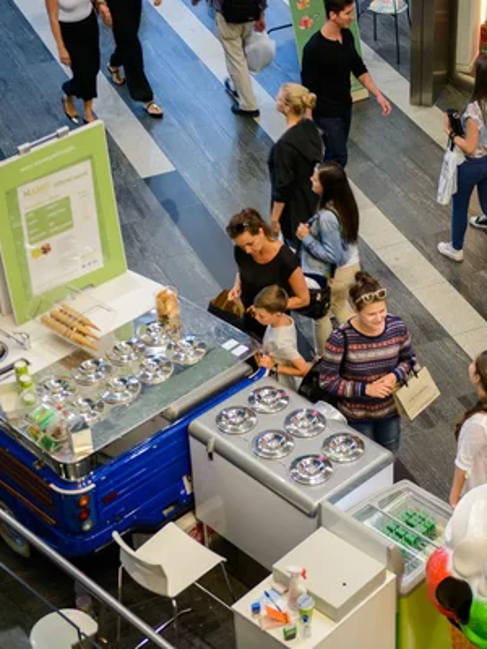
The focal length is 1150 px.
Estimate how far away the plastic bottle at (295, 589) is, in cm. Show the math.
Edge pixels: (294, 565), (295, 608)
Real size ≈ 16.6 cm
Size in pixels = sqrt((295 - 294)^2 + (608 - 565)^2) = 43 px
Depth = focal length * real size / size in pixels = 1150 * 16.6 / 43 = 444.0 cm
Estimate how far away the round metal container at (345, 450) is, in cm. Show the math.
Edge pixels: (321, 447), (364, 447)
Real size ≈ 19.3 cm
Size in pixels = 364 - 321 = 43 px
Depth = focal length * real size / size in pixels = 1150 * 19.3 / 43 = 516.2 cm
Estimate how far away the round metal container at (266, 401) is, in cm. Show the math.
Edge pixels: (247, 399), (289, 399)
Real size ≈ 20.0 cm
Size in pixels = 289 - 247 = 42 px
Depth = focal length * real size / size in pixels = 1150 * 20.0 / 42 = 547.6 cm
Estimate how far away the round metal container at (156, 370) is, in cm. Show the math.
Edge pixels: (138, 370), (174, 370)
Real size ≈ 17.9 cm
Size in pixels = 174 - 138 = 36 px
Depth = focal length * real size / size in pixels = 1150 * 17.9 / 36 = 571.8 cm
